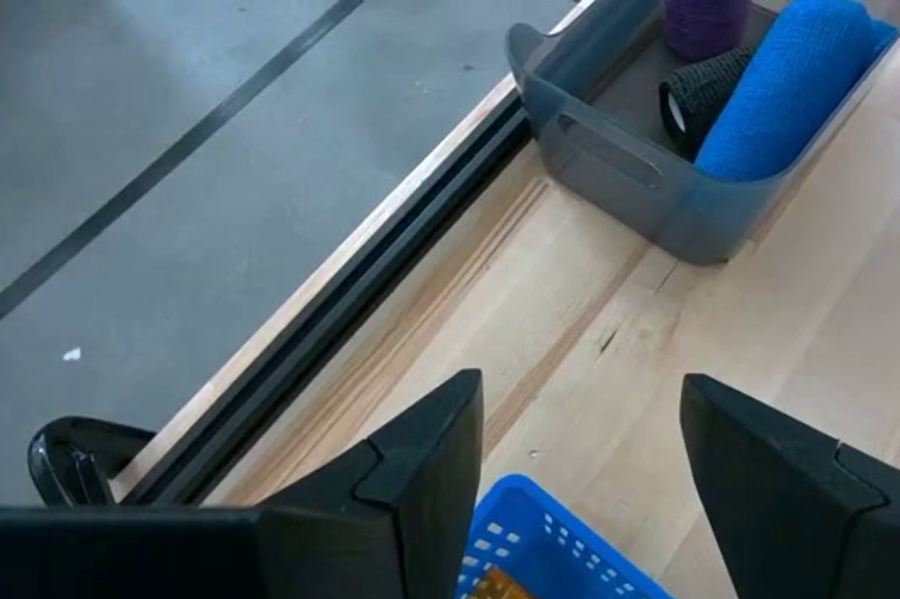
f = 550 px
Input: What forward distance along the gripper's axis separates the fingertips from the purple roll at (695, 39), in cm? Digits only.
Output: 25.1
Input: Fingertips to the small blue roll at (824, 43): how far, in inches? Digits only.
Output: 8.5
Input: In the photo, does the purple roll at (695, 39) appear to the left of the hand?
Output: no
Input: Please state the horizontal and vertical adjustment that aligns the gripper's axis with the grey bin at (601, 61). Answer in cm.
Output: right: 3.1; up: 8.4
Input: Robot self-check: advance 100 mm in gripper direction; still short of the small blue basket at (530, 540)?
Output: no
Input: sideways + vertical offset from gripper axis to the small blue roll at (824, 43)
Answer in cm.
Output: right: 11.5; up: 8.4
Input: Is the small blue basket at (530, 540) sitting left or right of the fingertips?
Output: left
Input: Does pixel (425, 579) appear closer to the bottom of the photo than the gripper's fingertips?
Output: yes
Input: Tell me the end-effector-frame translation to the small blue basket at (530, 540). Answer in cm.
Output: left: 1.1; down: 10.7; forward: 8.0
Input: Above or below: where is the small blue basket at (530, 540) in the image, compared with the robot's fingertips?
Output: below
